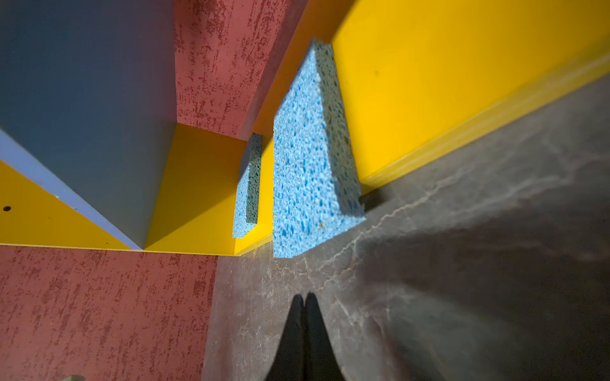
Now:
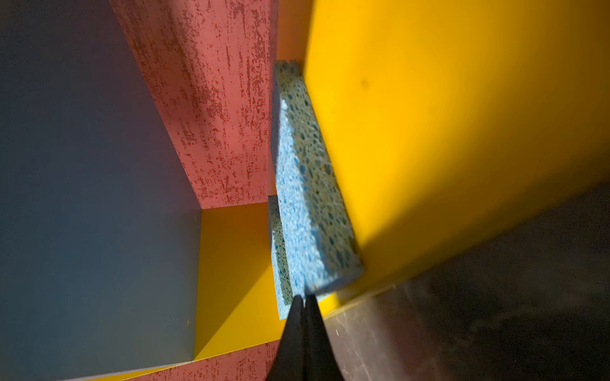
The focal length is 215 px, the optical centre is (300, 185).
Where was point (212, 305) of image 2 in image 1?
[170, 211]
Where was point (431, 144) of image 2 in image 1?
[398, 120]
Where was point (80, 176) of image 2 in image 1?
[118, 41]
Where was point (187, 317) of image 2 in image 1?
[147, 212]
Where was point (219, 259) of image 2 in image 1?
[185, 174]
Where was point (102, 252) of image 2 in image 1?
[117, 117]
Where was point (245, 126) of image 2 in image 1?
[240, 58]
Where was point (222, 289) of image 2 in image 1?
[182, 201]
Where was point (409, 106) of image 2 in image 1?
[395, 97]
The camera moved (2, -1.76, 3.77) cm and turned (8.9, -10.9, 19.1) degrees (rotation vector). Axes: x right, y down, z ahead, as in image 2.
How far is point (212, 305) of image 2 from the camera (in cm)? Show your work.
Same point in image 1: (170, 211)
Lens distortion: small, but non-square pixels can throw off triangulation
Estimated depth ≈ 29.3 cm
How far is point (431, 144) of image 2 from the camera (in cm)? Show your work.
Same point in image 1: (398, 120)
Lens distortion: small
Without the rotation = (398, 120) rotated by (-8.9, 10.9, -19.1) degrees = (422, 114)
Parallax in y = 114 − 144 = -30 px
Pixels from centre = 114 − 185 = -71 px
Depth = (focal length × move down − pixels from centre × move ahead) / parallax = (215 × (-1.76) − (-71) × 3.77) / (-30) = (-378.4 − (-267.67)) / (-30) = -110.73 / (-30) = 3.7 cm
